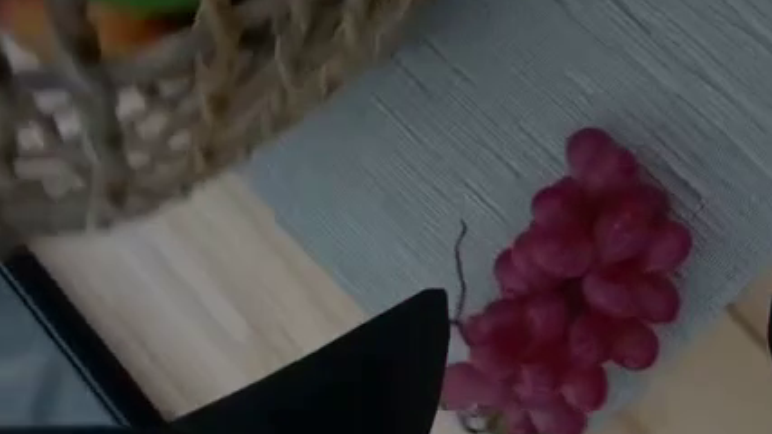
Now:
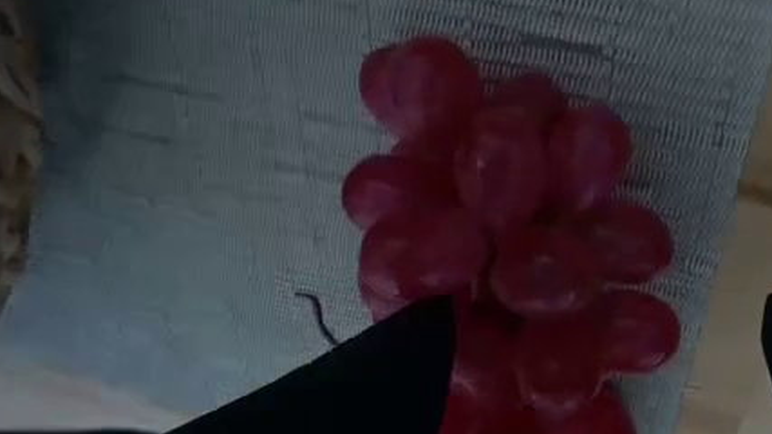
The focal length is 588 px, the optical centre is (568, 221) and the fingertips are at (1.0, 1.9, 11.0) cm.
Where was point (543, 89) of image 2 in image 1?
[661, 199]
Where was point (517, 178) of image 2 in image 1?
[628, 242]
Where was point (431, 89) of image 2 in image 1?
[614, 176]
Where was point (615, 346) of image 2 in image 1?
[623, 346]
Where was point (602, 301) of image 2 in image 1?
[631, 321]
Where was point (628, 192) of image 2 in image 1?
[671, 275]
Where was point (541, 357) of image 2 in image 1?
[588, 330]
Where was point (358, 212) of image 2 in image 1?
[537, 212]
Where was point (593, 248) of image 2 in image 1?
[641, 293]
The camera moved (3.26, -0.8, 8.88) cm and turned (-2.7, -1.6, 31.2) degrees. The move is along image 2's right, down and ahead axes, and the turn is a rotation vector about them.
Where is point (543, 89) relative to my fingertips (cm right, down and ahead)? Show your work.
In image 1: (661, 199)
Lens distortion: small
With the camera's turn undone = (661, 199) rotated by (2.7, 1.6, -31.2) degrees = (645, 123)
Disparity in x = 645 - 543 = 102 px
Pixels from centre = 645 - 568 = 77 px
Depth = (focal length * move right - pixels from centre * move ahead) / disparity = (588 * 3.26 - 77 * 8.88) / 102 = (1916.88 - 683.76) / 102 = 1233.12 / 102 = 12.1 cm
Right of the camera = (x - centre x) * depth / focal length = (543 - 568) * 12.1 / 588 = -0.5 cm
Down from the camera = (y - centre y) * depth / focal length = (89 - 221) * 12.1 / 588 = -2.7 cm
From the fingertips = (right, down, depth) - fingertips = (-0.5, -2.7, 12.1) - (1.0, 1.9, 11.0) = (-1.5, -4.6, 1.1) cm
Between the fingers? no
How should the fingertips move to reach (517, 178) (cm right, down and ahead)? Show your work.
In image 1: (628, 242)
Lens distortion: small
With the camera's turn undone = (628, 242) rotated by (2.7, 1.6, -31.2) degrees = (639, 177)
Disparity in x = 639 - 517 = 122 px
Pixels from centre = 639 - 568 = 71 px
Depth = (focal length * move right - pixels from centre * move ahead) / disparity = (588 * 3.26 - 71 * 8.88) / 122 = (1916.88 - 630.48) / 122 = 1286.4 / 122 = 10.5 cm
Right of the camera = (x - centre x) * depth / focal length = (517 - 568) * 10.5 / 588 = -0.9 cm
Down from the camera = (y - centre y) * depth / focal length = (178 - 221) * 10.5 / 588 = -0.8 cm
From the fingertips = (right, down, depth) - fingertips = (-0.9, -0.8, 10.5) - (1.0, 1.9, 11.0) = (-1.9, -2.7, -0.5) cm
Between the fingers? no
